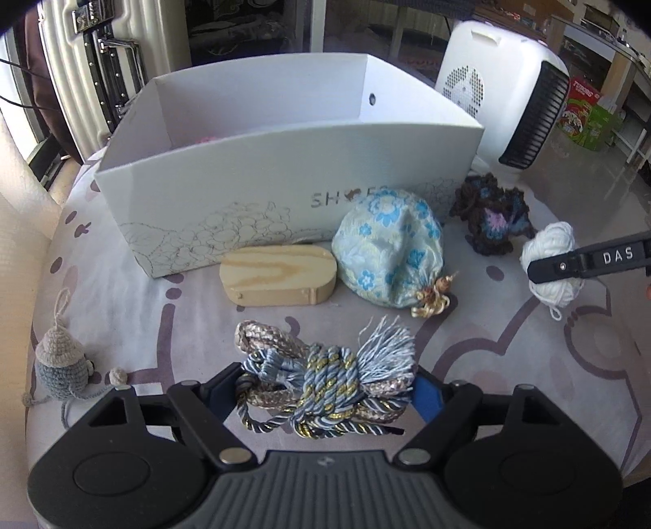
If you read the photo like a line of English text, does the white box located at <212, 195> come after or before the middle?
before
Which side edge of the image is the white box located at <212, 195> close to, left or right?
left
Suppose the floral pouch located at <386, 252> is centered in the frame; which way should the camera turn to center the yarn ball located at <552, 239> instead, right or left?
right
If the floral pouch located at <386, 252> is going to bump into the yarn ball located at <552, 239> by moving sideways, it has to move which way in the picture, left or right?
right
